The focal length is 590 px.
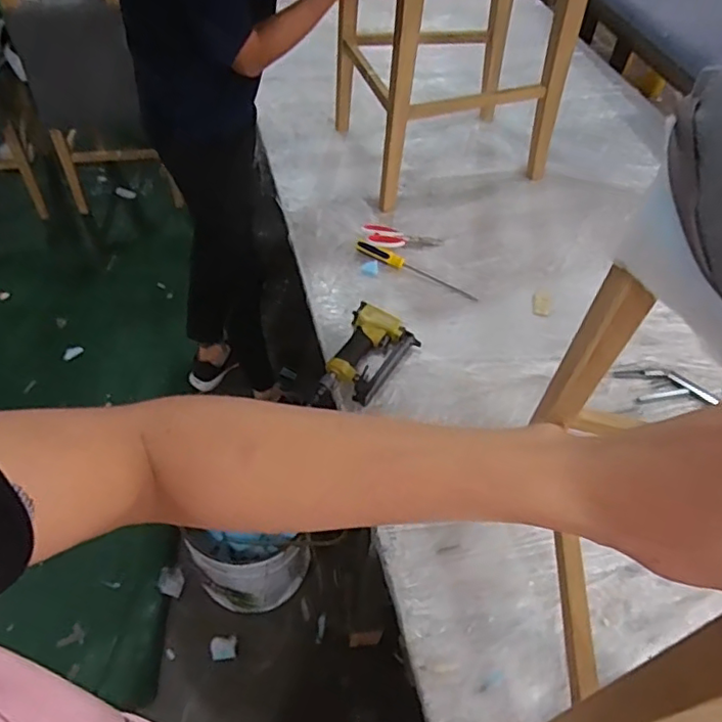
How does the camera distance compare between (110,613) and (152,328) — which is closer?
(110,613)

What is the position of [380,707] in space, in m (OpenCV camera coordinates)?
(0.042, 0.726, 1.246)

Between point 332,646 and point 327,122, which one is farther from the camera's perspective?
point 327,122

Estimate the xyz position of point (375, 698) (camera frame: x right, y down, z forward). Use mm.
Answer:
(31, 714, 1255)

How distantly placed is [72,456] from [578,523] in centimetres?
22.3

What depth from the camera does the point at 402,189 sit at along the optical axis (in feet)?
4.83

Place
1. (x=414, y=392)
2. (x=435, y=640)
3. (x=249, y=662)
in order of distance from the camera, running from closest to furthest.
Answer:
(x=435, y=640) < (x=414, y=392) < (x=249, y=662)

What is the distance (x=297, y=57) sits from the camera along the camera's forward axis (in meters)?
2.04

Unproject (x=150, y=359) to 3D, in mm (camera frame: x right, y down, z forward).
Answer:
(-733, -5, 2071)

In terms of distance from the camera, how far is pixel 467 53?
6.625 feet

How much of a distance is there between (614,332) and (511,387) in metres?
0.48

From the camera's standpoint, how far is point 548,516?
0.834ft

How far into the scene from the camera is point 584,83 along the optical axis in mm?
1906

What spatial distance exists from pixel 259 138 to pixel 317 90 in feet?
1.27

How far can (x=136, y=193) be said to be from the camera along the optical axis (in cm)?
231.1

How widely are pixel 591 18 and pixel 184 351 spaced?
6.374 ft

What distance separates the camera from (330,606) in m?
1.38

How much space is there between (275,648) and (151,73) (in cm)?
122.1

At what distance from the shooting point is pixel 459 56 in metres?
2.02

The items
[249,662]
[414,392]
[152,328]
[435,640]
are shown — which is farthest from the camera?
[152,328]

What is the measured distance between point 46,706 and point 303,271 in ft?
3.58

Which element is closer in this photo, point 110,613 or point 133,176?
point 110,613

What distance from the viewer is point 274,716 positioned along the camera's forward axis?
49.40 inches
